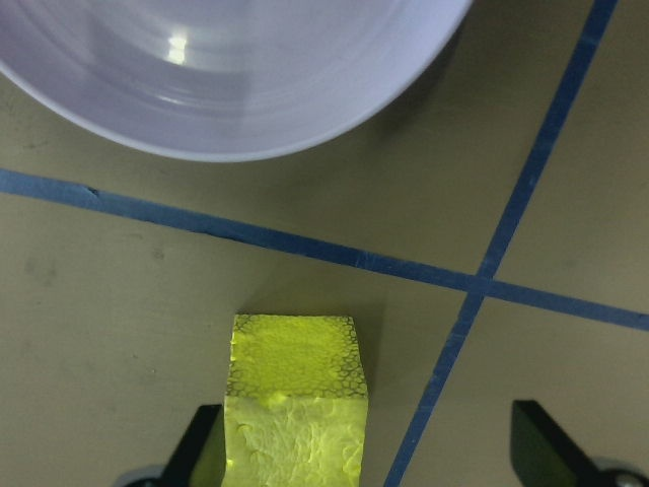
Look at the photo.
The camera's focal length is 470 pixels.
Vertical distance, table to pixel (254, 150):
27 mm
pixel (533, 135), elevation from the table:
0 mm
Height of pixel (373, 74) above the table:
18 mm
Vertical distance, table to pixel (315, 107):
16 mm
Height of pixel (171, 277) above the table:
0 mm
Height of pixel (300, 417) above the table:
58 mm
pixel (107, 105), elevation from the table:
19 mm
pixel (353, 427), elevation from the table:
58 mm
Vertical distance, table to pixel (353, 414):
58 mm
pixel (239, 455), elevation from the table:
58 mm
